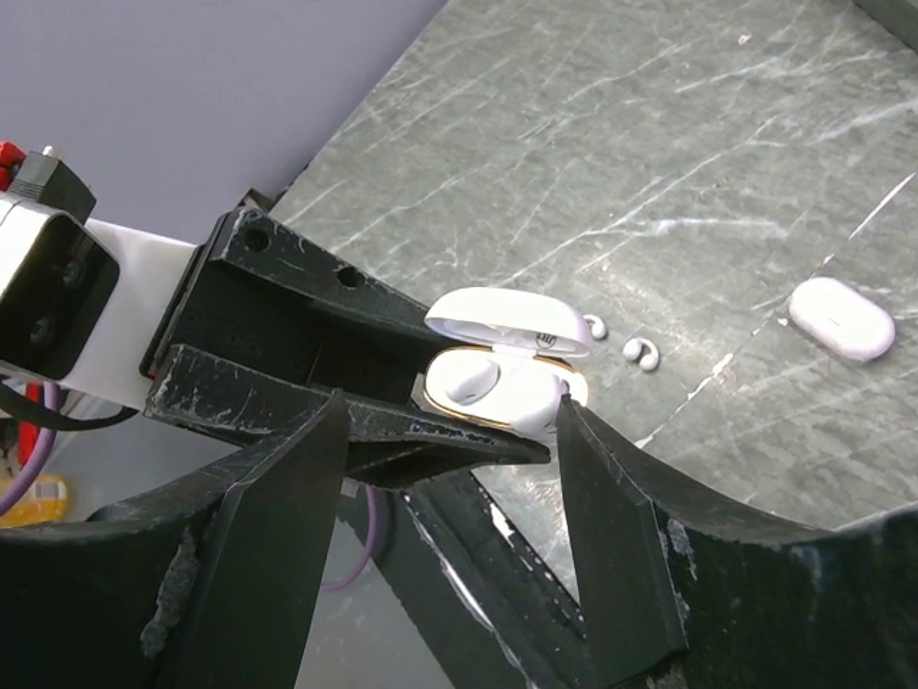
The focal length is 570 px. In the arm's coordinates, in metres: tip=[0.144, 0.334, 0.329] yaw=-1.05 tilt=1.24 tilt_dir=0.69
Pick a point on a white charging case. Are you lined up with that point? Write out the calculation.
White charging case: at (514, 329)
Where the gripper would land if lowered vertically: (493, 427)
Offset right in the image: about 0.010 m
Offset up in the image: about 0.028 m
Image right, in the arm's axes = (cos(yaw), sin(yaw)) = (cos(-1.05), sin(-1.05)) = (0.498, -0.867)
Image up, in the arm's axes = (-sin(yaw), cos(yaw)) = (0.867, 0.498)
Move = offset right * image right + offset up * image up = 0.010 * (0.498, -0.867) + 0.028 * (0.867, 0.498) = (0.029, 0.005) m
New position = tip + move = (0.144, 0.334) + (0.029, 0.005) = (0.173, 0.339) m
Length of the move = sqrt(0.029^2 + 0.005^2) = 0.029 m
Lined up (within 0.02 m)? 0.029 >= 0.02, so no
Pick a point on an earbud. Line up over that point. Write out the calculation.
Earbud: at (639, 350)
Where the gripper would land if lowered vertically: (493, 427)
Offset right in the image: about -0.003 m
Offset up in the image: about 0.103 m
Image right, in the arm's axes = (cos(yaw), sin(yaw)) = (cos(-1.05), sin(-1.05)) = (0.498, -0.867)
Image up, in the arm's axes = (-sin(yaw), cos(yaw)) = (0.867, 0.498)
Move = offset right * image right + offset up * image up = -0.003 * (0.498, -0.867) + 0.103 * (0.867, 0.498) = (0.088, 0.054) m
New position = tip + move = (0.144, 0.334) + (0.088, 0.054) = (0.232, 0.388) m
Length of the move = sqrt(0.088^2 + 0.054^2) = 0.103 m
Lined up already (within 0.02 m)? 0.103 >= 0.02, so no
